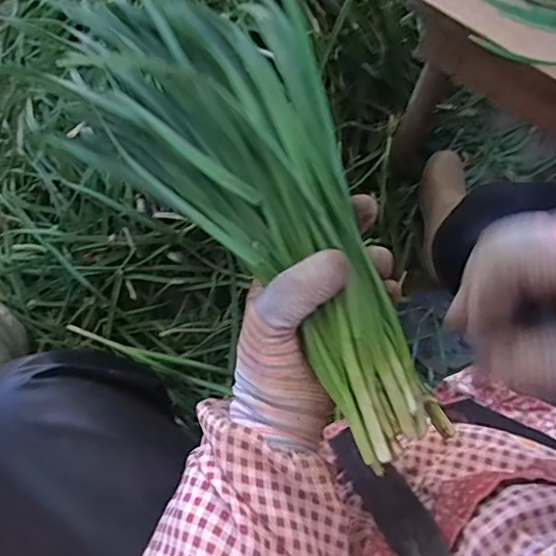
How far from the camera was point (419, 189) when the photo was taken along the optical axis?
0.88 m

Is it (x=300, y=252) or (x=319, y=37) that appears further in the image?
(x=319, y=37)

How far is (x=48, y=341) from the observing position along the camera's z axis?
2.507ft

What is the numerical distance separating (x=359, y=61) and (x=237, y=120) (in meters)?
0.51

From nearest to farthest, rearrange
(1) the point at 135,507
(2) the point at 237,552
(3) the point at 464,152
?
(2) the point at 237,552 → (1) the point at 135,507 → (3) the point at 464,152

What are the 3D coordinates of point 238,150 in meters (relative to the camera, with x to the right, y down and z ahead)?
(-0.024, -0.078, 0.317)

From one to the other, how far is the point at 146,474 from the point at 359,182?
57.0 cm

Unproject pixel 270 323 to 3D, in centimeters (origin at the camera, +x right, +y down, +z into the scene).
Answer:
(-0.4, 2.5, 28.4)

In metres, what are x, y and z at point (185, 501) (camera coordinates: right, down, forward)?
(-0.049, 0.119, 0.282)

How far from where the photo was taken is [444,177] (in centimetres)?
84.2

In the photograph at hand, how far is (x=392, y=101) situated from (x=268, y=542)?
2.275 ft

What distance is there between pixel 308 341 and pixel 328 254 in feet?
0.16

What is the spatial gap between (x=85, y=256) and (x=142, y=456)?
46.2 cm

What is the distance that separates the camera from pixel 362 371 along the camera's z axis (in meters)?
0.28

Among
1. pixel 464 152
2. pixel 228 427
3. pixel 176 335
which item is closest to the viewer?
pixel 228 427

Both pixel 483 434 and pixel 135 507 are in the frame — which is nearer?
pixel 135 507

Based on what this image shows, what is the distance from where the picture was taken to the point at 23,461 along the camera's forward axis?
1.059 ft

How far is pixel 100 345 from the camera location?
29.47 inches

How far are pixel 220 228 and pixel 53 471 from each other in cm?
18.3

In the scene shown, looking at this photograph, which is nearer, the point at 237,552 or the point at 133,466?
the point at 237,552

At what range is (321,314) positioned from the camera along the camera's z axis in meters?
0.29

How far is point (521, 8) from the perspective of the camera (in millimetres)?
506

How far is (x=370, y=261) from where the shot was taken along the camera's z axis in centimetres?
29.7
